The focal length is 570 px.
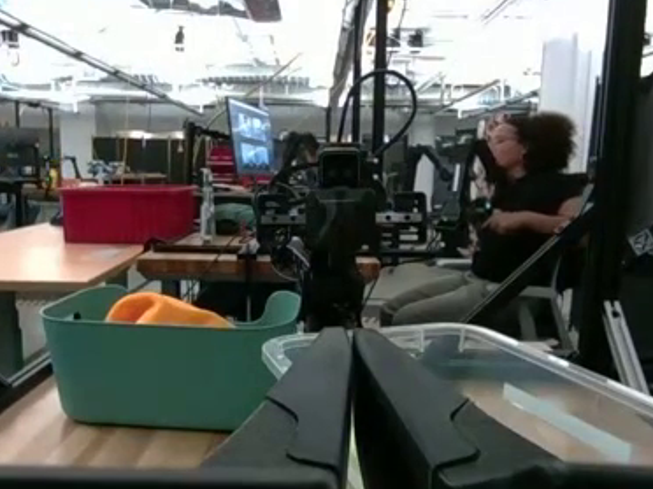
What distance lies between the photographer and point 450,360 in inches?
18.27

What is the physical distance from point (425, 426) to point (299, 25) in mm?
5795

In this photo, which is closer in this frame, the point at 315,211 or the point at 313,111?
the point at 315,211

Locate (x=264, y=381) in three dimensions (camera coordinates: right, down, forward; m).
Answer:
(-0.064, 0.139, 0.574)

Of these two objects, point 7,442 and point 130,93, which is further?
point 130,93

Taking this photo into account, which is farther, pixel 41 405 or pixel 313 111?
pixel 313 111

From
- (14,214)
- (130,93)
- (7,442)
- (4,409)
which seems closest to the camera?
(7,442)

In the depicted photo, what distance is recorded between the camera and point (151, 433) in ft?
1.92

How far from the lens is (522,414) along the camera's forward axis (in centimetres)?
41.0

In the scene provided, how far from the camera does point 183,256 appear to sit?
6.337 ft

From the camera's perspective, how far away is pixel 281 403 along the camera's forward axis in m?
0.07

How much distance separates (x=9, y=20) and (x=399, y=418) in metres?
6.09

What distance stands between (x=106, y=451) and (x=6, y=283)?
111.4 cm

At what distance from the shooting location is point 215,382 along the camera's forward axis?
57.3cm

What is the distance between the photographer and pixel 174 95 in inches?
217.13

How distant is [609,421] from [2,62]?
610.7 cm

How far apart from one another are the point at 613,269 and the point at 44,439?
715mm

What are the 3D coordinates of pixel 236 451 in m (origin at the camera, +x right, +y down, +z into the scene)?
(-0.010, 0.022, 0.061)

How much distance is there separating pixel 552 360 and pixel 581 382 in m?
0.03

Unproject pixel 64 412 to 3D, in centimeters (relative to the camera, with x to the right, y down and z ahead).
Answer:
(-29.5, 18.9, 62.0)

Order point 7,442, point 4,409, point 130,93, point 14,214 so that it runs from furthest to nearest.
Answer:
point 130,93, point 14,214, point 4,409, point 7,442

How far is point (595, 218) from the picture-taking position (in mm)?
759

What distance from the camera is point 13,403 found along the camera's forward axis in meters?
0.64
